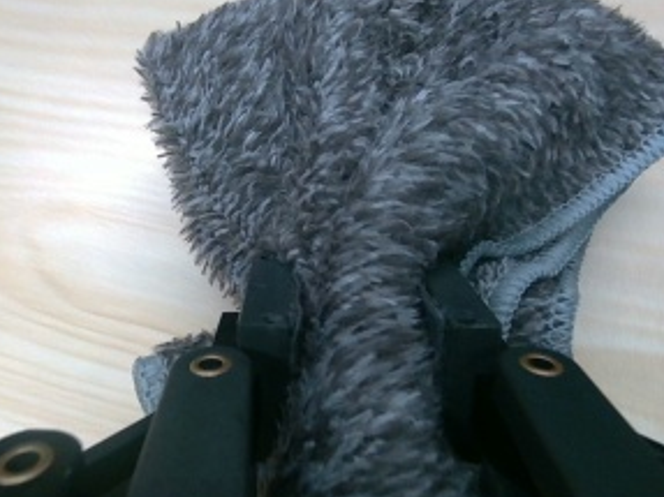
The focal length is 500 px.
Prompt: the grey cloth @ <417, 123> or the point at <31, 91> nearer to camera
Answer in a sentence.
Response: Between the grey cloth @ <417, 123> and the point at <31, 91>, the one closer to the camera is the grey cloth @ <417, 123>.

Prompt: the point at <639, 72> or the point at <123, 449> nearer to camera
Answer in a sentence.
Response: Between the point at <639, 72> and the point at <123, 449>, the one closer to the camera is the point at <123, 449>.

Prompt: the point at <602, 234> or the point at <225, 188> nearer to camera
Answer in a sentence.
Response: Between the point at <602, 234> and the point at <225, 188>, the one closer to the camera is the point at <225, 188>.

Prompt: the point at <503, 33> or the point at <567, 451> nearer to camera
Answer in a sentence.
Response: Between the point at <503, 33> and the point at <567, 451>, the one closer to the camera is the point at <567, 451>.

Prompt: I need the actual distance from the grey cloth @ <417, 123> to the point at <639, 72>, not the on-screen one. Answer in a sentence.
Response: The vector from the grey cloth @ <417, 123> to the point at <639, 72> has a length of 4.7 cm.

